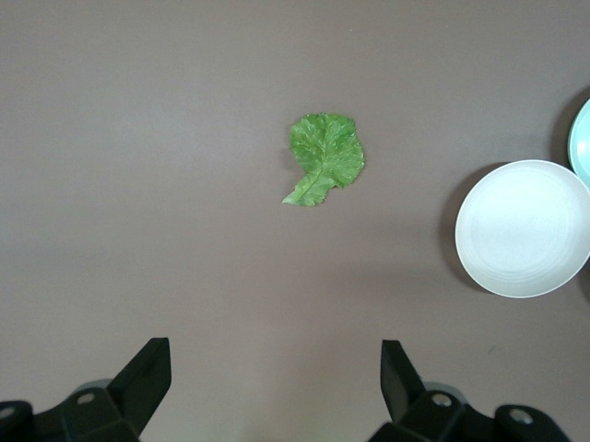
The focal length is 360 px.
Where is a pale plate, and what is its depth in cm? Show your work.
Pixel: (521, 229)
Opposite edges: (522, 161), (522, 296)
Size in the image = 296 - 161 = 135 px
Real size ≈ 22.4 cm
Distance from the camera = focal length · real size / size in the image = 360 · 22.4 / 135 = 59.7 cm
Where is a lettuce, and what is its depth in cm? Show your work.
Pixel: (326, 147)
Opposite edges: (321, 202), (330, 113)
Size in the image = √((330 - 321)² + (202 - 113)²) = 89 px
Real size ≈ 14.4 cm
Distance from the camera = focal length · real size / size in the image = 360 · 14.4 / 89 = 58.2 cm
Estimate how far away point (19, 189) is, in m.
0.61
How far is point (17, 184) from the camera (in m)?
0.61
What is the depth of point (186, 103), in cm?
58.3
